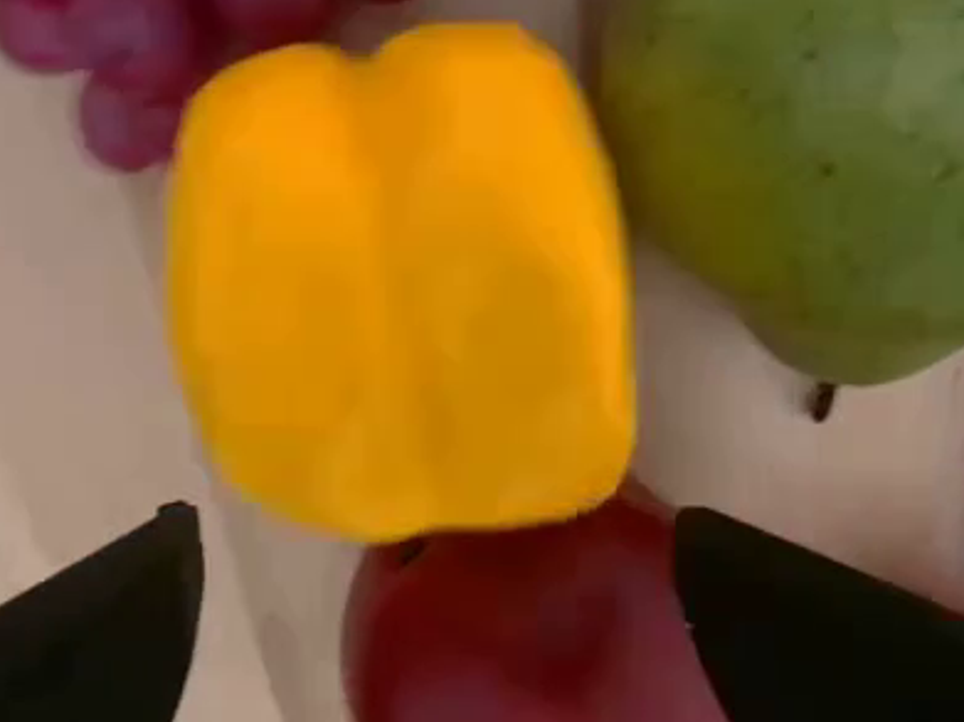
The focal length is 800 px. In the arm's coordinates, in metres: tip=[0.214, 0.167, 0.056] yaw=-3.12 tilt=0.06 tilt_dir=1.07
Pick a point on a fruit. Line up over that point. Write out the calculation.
Fruit: at (886, 124)
Going straight down, the gripper lands at: (434, 361)
Offset right in the picture ≈ 0.042 m
Offset up in the picture ≈ 0.054 m
Picture right, in the arm's axes = (cos(yaw), sin(yaw)) = (cos(-3.12), sin(-3.12)) = (-1.000, -0.022)
Picture up, in the arm's axes = (-sin(yaw), cos(yaw)) = (0.022, -1.000)
Move = offset right × picture right + offset up × picture up = 0.042 × (-1.000, -0.022) + 0.054 × (0.022, -1.000) = (-0.041, -0.055) m
Target = tip + move = (0.214, 0.167) + (-0.041, -0.055) = (0.173, 0.112) m
Distance to move = √((-0.041)² + (-0.055)²) = 0.069 m
Lined up to begin with (within 0.02 m)? 0.069 ≥ 0.02, so no
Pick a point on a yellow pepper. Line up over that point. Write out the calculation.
Yellow pepper: at (398, 287)
Going straight down, the gripper lands at: (434, 361)
Offset right in the picture ≈ -0.008 m
Offset up in the picture ≈ 0.039 m
Picture right, in the arm's axes = (cos(yaw), sin(yaw)) = (cos(-3.12), sin(-3.12)) = (-1.000, -0.022)
Picture up, in the arm's axes = (-sin(yaw), cos(yaw)) = (0.022, -1.000)
Move = offset right × picture right + offset up × picture up = -0.008 × (-1.000, -0.022) + 0.039 × (0.022, -1.000) = (0.009, -0.039) m
Target = tip + move = (0.214, 0.167) + (0.009, -0.039) = (0.223, 0.128) m
Distance to move = √(0.009² + (-0.039)²) = 0.040 m
Lined up to begin with (within 0.02 m)? 0.040 ≥ 0.02, so no
